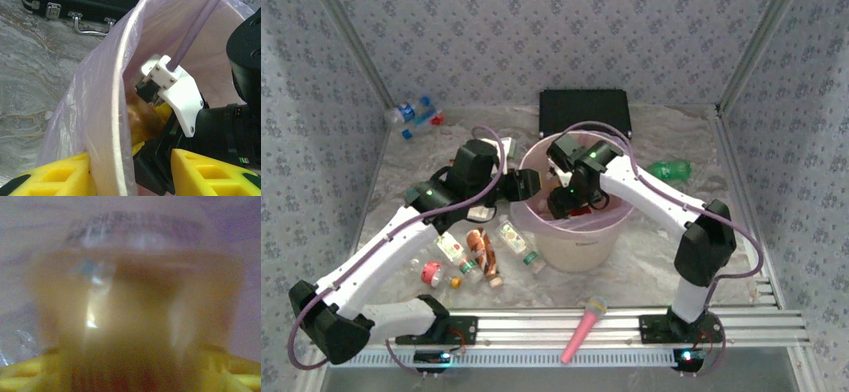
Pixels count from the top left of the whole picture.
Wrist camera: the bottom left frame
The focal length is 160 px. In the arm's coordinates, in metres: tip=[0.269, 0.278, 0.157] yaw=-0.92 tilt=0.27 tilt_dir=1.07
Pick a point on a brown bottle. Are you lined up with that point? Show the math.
Brown bottle: at (134, 297)
Spot straight below the gripper: (142, 299)
Error right in the picture ≈ -0.003 m
Error up in the picture ≈ 0.025 m
Picture right, in the arm's axes = (cos(yaw), sin(yaw)) = (cos(-0.92), sin(-0.92)) = (0.606, -0.796)
Picture up, in the arm's axes = (-sin(yaw), cos(yaw)) = (0.796, 0.606)
Move = error right × picture right + error up × picture up = -0.003 × (0.606, -0.796) + 0.025 × (0.796, 0.606) = (0.018, 0.018) m
Goal = tip + move = (0.269, 0.278) + (0.018, 0.018) = (0.287, 0.296) m
Distance to move = √(0.018² + 0.018²) = 0.025 m
Lined up (within 0.02 m)? 0.025 ≥ 0.02, so no
